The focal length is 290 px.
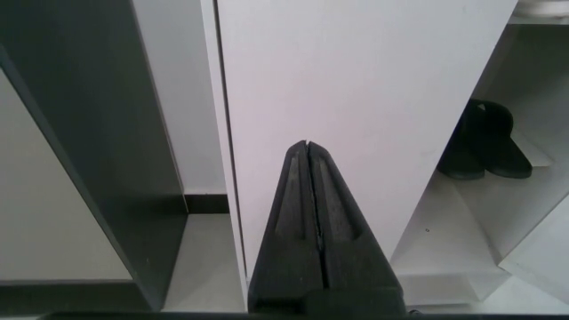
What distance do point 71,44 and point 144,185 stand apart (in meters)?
0.262

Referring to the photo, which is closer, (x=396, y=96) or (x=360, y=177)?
(x=396, y=96)

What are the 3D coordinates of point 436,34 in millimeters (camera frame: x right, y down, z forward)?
(132, -111, 253)

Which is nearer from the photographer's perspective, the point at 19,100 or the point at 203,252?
the point at 19,100

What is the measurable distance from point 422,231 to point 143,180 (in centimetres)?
55.6

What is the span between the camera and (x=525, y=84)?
1.682ft

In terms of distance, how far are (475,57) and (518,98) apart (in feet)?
1.172

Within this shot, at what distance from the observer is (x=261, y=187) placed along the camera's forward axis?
0.367 meters

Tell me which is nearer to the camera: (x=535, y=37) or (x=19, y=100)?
(x=19, y=100)

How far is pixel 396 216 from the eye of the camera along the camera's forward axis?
424mm

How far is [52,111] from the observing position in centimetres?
31.2

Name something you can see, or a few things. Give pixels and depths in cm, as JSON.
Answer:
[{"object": "black slippers", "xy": [484, 143], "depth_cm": 46.4}, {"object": "shut door", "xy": [356, 90], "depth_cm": 28.6}]

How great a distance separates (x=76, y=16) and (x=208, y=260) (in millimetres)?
552

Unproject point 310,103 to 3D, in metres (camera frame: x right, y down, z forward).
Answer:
(0.027, -0.059, 0.292)

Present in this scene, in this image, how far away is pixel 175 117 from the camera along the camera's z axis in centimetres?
61.2

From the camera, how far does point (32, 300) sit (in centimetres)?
58.3

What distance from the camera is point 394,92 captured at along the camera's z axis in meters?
0.289

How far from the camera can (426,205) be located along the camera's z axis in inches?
25.89
